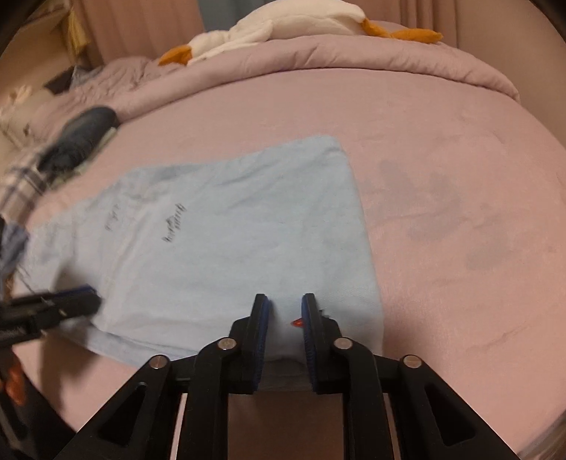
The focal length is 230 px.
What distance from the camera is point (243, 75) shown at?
0.458 metres

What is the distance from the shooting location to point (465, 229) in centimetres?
14.5

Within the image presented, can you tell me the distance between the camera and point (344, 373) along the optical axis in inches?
2.56

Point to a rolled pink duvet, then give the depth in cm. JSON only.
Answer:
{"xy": [361, 59], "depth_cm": 41.1}

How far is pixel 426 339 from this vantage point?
111 millimetres

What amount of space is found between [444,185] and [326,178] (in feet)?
0.380

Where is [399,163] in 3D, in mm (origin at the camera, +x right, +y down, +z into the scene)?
(113, -66, 197)

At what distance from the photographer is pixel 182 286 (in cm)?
14.2

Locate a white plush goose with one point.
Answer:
(287, 22)

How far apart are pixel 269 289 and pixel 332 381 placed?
0.075m

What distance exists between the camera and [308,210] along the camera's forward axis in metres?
0.167

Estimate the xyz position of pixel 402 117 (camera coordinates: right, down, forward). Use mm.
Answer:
(162, -155, 256)

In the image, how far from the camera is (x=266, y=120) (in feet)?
0.986

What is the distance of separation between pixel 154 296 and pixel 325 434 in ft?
0.473

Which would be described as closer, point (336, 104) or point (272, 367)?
point (272, 367)

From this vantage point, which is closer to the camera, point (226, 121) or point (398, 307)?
point (398, 307)

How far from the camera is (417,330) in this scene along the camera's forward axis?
11.4 cm

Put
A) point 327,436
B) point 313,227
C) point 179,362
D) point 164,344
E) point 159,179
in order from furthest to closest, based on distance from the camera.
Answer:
point 159,179
point 313,227
point 164,344
point 327,436
point 179,362

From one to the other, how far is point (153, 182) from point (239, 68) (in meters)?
0.411
